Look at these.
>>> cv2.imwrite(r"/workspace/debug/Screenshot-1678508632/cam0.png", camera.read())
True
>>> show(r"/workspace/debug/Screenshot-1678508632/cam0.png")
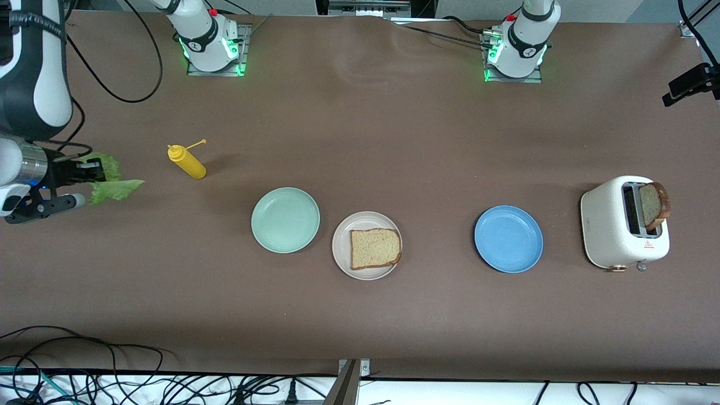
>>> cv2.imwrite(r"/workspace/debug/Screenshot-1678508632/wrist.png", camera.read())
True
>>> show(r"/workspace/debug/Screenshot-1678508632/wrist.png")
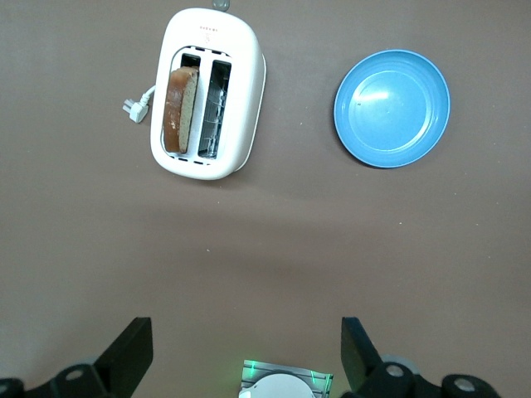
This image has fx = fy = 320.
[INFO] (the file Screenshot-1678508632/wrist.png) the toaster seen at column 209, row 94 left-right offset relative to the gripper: left: 0.07 metres
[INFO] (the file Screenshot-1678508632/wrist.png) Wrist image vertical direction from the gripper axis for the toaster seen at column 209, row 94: up
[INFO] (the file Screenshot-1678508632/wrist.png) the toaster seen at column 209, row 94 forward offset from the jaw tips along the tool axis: 0.29 metres
